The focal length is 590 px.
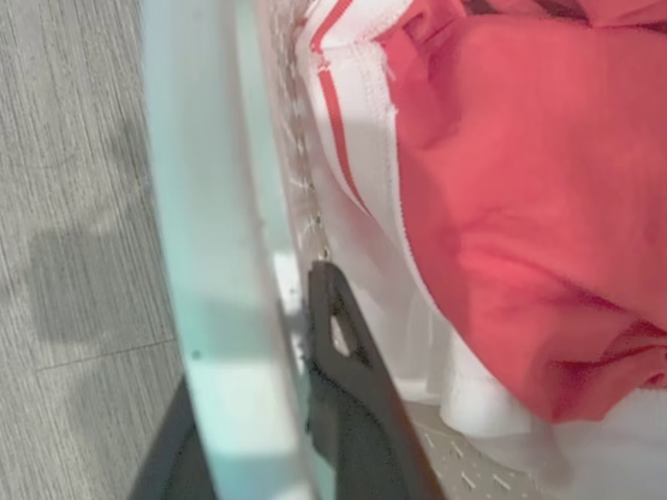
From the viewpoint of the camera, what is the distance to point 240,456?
0.064 m

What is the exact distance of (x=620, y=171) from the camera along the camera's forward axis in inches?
6.78

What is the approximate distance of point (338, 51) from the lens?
0.534 feet

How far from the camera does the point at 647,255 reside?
0.175 m

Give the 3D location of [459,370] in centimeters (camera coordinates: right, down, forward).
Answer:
(3.7, 3.5, 17.7)

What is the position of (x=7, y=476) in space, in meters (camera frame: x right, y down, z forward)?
(-0.135, 0.094, 0.244)

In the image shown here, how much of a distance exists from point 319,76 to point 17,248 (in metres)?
0.151

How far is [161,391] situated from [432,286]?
0.438 ft

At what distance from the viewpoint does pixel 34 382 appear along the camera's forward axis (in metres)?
0.240

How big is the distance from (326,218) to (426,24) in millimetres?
68

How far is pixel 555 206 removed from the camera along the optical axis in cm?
17.3

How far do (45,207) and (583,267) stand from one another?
0.645 ft

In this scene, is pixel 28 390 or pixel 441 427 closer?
pixel 441 427

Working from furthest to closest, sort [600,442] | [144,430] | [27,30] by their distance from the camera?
[144,430]
[27,30]
[600,442]

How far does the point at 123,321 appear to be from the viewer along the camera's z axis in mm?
238

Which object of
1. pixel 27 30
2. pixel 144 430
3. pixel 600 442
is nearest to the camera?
pixel 600 442

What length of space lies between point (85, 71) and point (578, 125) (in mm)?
179

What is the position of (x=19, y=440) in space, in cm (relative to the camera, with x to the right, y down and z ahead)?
(-13.0, 7.9, 24.2)

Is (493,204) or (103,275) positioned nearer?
(493,204)

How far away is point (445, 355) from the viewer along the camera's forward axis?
17.6cm

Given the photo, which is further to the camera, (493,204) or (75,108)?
(75,108)

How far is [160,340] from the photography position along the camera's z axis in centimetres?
24.0

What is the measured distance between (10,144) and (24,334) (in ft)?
0.253
